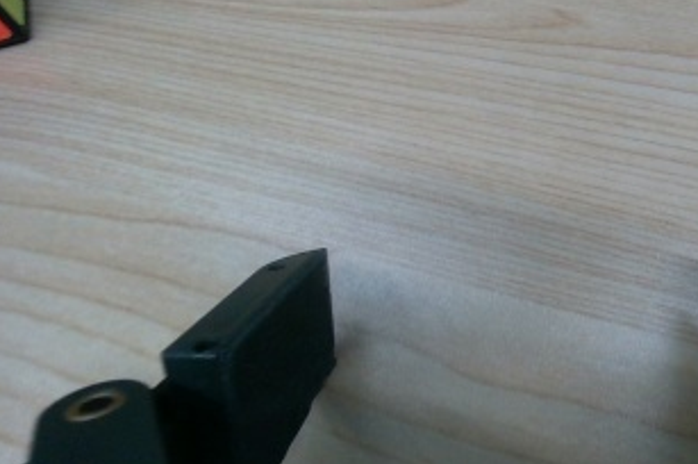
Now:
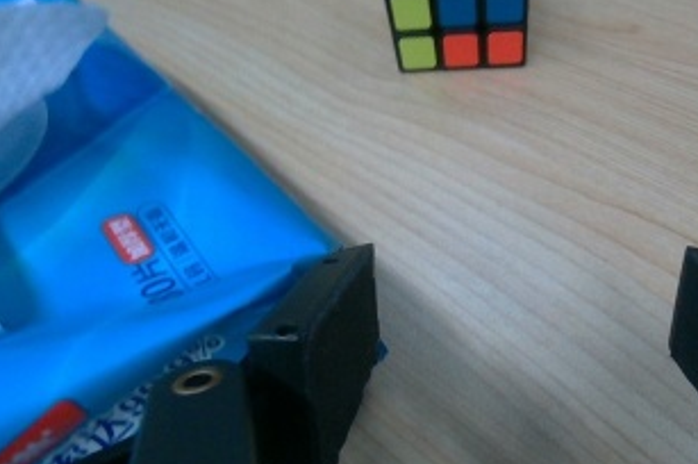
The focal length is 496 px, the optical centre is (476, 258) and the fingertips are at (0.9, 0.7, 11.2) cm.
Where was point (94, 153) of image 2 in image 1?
out of view
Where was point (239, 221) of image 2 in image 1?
out of view
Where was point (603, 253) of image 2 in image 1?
[126, 300]
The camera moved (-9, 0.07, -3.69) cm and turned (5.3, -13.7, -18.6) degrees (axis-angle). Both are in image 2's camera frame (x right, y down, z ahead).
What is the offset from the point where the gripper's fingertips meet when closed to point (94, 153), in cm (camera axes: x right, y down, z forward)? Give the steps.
In image 1: out of view, so can't triangulate
Depth by eye ~ 16.2 cm
Right of the camera = (x - centre x) * depth / focal length = (94 - 476) * 16.2 / 496 = -12.5 cm
Down from the camera = (y - centre y) * depth / focal length = (153 - 258) * 16.2 / 496 = -3.4 cm
From the fingertips = (right, down, depth) - fingertips = (-12.5, -3.4, 16.2) - (0.9, 0.7, 11.2) = (-13.4, -4.1, 5.0) cm
Between the fingers? no
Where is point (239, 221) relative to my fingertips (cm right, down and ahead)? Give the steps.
In image 1: out of view, so can't triangulate
Depth by eye ~ 14.6 cm
Right of the camera = (x - centre x) * depth / focal length = (239 - 476) * 14.6 / 496 = -7.0 cm
Down from the camera = (y - centre y) * depth / focal length = (221 - 258) * 14.6 / 496 = -1.1 cm
From the fingertips = (right, down, depth) - fingertips = (-7.0, -1.1, 14.6) - (0.9, 0.7, 11.2) = (-7.9, -1.8, 3.4) cm
Between the fingers? no
